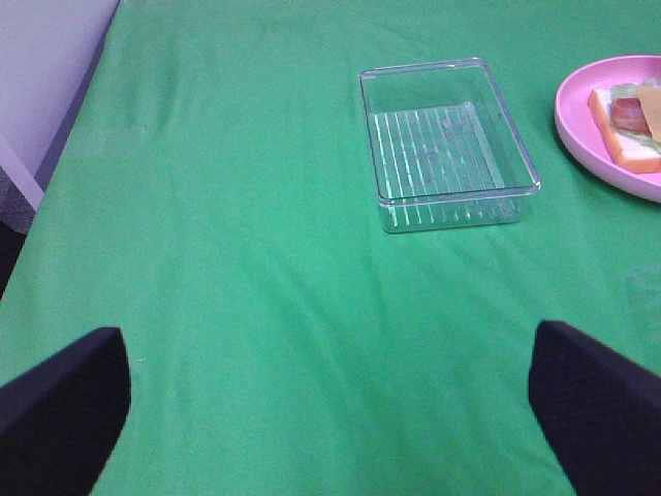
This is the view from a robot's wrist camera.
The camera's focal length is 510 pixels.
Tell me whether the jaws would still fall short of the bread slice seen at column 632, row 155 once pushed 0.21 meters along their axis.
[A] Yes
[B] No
[A]
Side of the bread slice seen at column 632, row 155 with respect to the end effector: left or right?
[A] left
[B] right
[B]
